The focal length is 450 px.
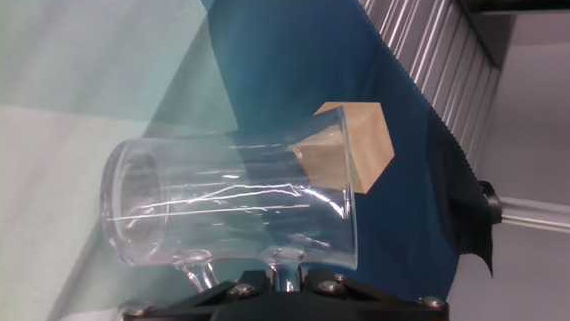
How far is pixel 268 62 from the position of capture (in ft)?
1.239

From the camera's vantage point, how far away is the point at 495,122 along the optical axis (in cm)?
93.1

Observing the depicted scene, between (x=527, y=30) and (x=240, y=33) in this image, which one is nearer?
(x=240, y=33)

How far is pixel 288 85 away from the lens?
39.8 centimetres

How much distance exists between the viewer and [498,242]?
850mm

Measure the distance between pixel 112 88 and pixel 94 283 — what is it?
12.0 centimetres

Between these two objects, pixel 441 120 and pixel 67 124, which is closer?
pixel 67 124

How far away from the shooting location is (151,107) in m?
0.301

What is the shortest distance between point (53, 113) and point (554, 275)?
82.8cm

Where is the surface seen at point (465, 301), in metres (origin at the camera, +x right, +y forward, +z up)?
(0.333, 0.834, -0.260)

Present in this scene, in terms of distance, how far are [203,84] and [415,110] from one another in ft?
1.094

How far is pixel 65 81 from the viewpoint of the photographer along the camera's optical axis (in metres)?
0.259

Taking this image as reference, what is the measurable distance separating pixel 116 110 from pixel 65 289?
110mm

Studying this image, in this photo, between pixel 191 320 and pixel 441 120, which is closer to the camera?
pixel 191 320

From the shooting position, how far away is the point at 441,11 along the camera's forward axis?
618mm

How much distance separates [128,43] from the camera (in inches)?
11.21

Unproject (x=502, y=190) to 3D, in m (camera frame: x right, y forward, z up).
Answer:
(0.421, 0.869, -0.058)

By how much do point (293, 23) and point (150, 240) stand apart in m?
0.232

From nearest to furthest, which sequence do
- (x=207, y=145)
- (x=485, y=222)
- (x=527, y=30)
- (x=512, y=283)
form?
(x=207, y=145) → (x=485, y=222) → (x=512, y=283) → (x=527, y=30)

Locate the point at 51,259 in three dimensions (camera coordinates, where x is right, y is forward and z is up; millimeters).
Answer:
(-132, 262, -56)

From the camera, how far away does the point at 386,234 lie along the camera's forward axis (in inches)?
21.63

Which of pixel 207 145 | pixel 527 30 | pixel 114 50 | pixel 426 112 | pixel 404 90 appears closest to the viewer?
pixel 114 50

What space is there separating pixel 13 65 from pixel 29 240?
9.4 cm
